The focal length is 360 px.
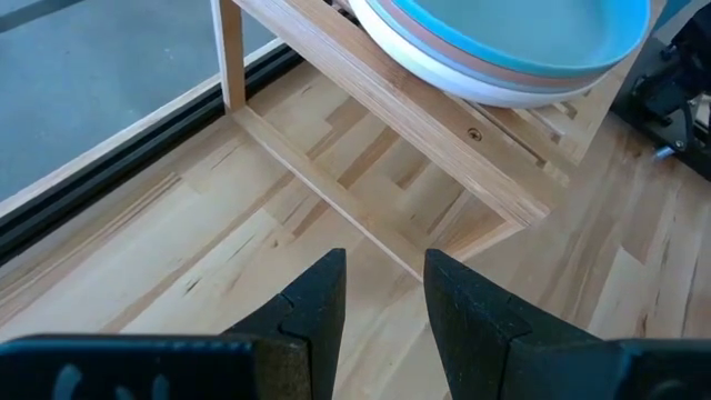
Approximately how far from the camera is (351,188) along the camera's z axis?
35.7 centimetres

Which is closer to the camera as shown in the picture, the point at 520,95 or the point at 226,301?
the point at 520,95

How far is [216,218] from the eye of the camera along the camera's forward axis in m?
0.311

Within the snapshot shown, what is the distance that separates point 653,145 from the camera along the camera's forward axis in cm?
49.9

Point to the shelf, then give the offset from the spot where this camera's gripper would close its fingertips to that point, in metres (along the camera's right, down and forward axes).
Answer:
[444, 123], offset (0.036, -0.061, 0.081)

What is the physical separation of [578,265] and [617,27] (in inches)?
10.20

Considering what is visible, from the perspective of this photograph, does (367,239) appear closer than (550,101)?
No

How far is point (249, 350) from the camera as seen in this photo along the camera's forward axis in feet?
0.115

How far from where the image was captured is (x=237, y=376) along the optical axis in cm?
3.6

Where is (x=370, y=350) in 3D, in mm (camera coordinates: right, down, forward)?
(10, 121, 295)

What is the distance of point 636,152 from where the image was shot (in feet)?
1.591

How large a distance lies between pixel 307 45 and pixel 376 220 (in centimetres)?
17.6

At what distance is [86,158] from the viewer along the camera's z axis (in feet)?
0.971

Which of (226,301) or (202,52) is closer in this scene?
(226,301)

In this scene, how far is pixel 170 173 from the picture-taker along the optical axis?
31.7 centimetres

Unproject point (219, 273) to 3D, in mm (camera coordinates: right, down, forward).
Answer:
(-113, 58, 293)

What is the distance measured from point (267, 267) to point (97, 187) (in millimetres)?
150

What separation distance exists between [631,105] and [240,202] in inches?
20.97
